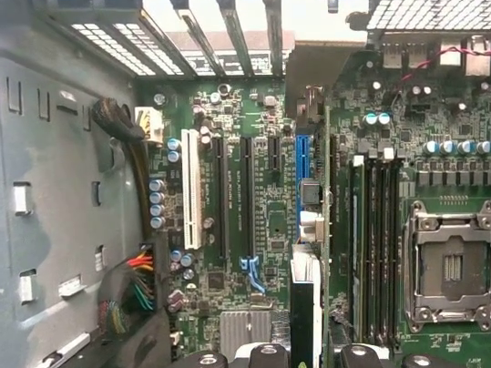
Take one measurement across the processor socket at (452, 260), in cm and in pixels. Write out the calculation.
Real size ≈ 8.4 cm
Edges: (452, 214), (453, 322)
Apparent size = √((453 - 452)² + (322 - 214)²) = 108 px
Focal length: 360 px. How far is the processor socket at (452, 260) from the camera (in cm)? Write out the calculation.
Depth = focal length × real size / apparent size = 360 × 8.4 / 108 = 28.0 cm
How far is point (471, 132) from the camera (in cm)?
27.0
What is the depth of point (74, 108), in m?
0.188
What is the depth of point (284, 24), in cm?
17.5
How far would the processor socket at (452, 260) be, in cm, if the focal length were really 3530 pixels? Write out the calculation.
Depth = focal length × real size / apparent size = 3530 × 8.4 / 108 = 274.6 cm
